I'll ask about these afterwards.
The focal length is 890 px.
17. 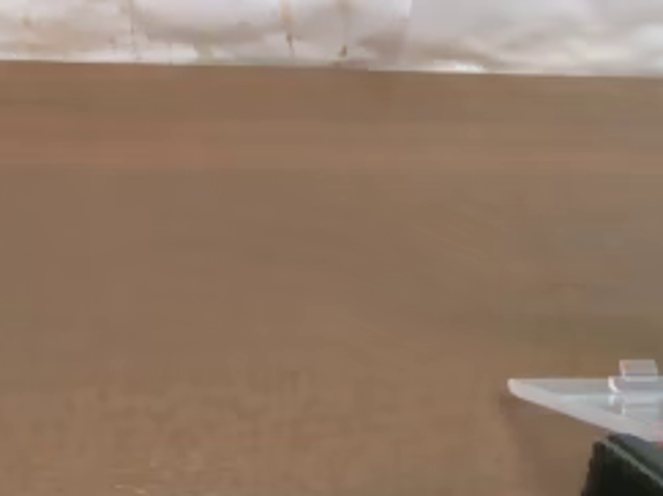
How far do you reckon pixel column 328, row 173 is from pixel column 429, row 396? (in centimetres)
Roughly 17.9 cm.

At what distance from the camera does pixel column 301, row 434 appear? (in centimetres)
Roughly 34.7 cm.

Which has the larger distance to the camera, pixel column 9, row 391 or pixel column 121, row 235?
Pixel column 121, row 235.

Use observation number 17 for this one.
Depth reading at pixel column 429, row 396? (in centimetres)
Roughly 38.0 cm.

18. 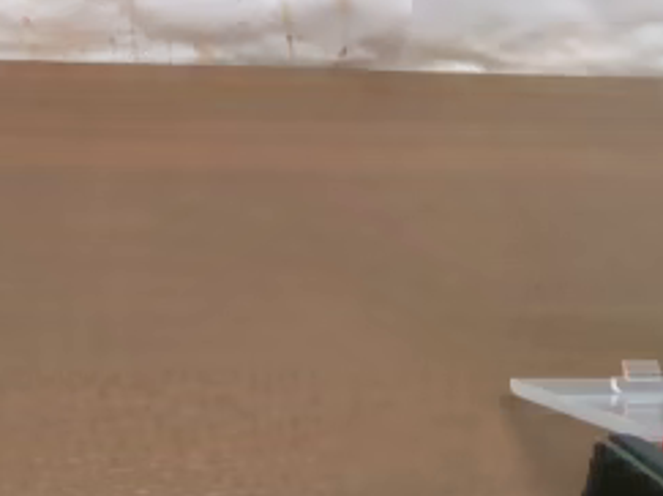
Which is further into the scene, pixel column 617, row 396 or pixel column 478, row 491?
Pixel column 617, row 396.

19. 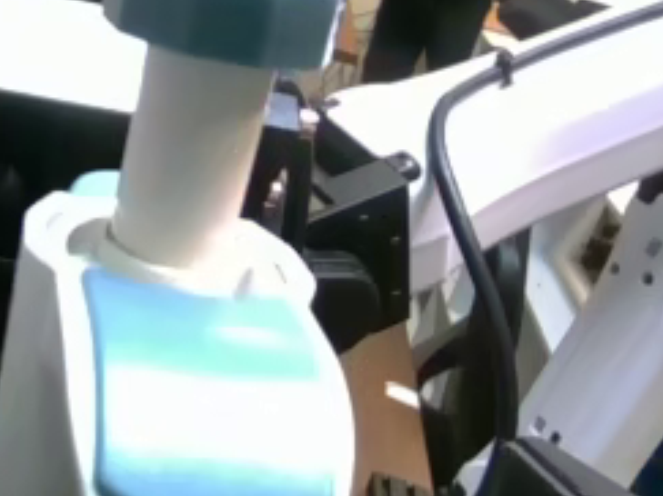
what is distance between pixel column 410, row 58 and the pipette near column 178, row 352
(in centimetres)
Roughly 278.3 cm.

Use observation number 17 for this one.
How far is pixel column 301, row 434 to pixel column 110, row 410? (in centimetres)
Roughly 7.3 cm.

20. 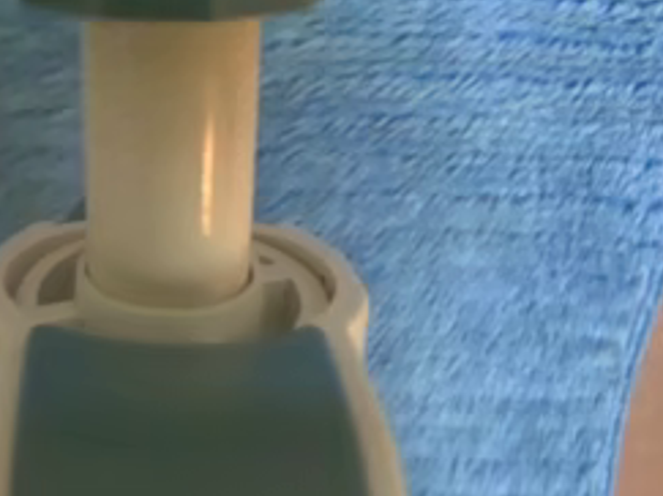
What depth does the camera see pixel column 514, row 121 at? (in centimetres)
Roughly 17.9 cm.

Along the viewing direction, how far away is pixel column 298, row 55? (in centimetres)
Roughly 16.8 cm.

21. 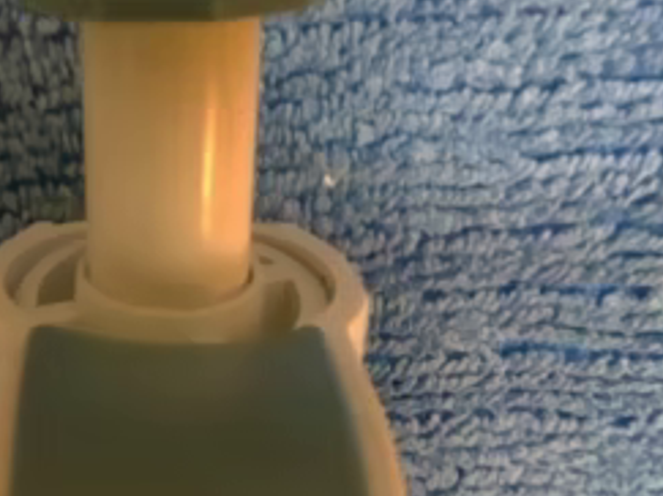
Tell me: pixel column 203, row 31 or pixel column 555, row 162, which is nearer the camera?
Pixel column 203, row 31.

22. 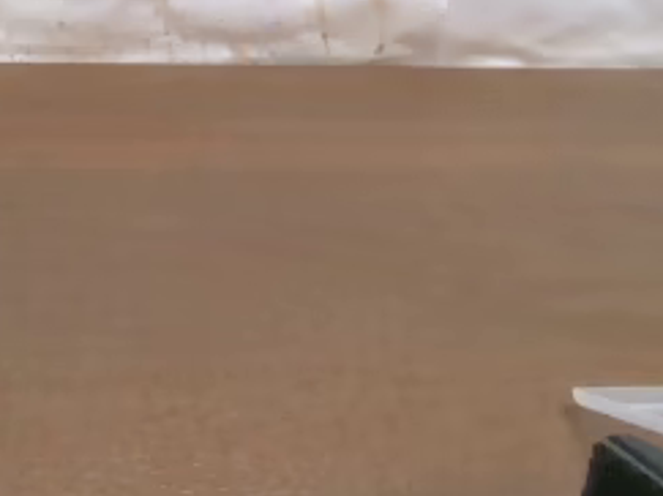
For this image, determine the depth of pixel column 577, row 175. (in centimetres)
Roughly 55.3 cm.

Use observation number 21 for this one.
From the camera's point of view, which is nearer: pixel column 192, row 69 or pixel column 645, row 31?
Pixel column 192, row 69.

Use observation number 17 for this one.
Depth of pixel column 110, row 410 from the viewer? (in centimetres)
Roughly 33.5 cm.

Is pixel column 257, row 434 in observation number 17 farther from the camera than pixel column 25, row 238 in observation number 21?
Yes.

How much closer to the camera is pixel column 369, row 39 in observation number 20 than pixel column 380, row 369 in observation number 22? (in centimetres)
21.2 cm.

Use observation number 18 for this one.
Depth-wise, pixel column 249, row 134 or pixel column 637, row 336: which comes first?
Pixel column 637, row 336.

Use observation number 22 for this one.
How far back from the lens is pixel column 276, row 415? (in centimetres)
Roughly 34.8 cm.

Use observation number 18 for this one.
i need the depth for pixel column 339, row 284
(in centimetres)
Roughly 43.2 cm.

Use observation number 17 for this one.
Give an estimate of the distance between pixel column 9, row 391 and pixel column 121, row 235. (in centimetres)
Roughly 11.9 cm.

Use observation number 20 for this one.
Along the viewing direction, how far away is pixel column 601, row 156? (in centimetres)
Roughly 18.4 cm.

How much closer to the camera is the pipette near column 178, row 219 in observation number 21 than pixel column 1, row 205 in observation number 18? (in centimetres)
36.0 cm.

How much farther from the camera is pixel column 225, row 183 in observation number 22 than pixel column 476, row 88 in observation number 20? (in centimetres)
30.9 cm.

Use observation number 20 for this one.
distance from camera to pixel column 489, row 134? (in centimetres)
Roughly 17.9 cm.

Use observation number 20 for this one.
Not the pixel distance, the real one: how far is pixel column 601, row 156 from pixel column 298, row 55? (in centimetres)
Roughly 6.2 cm.

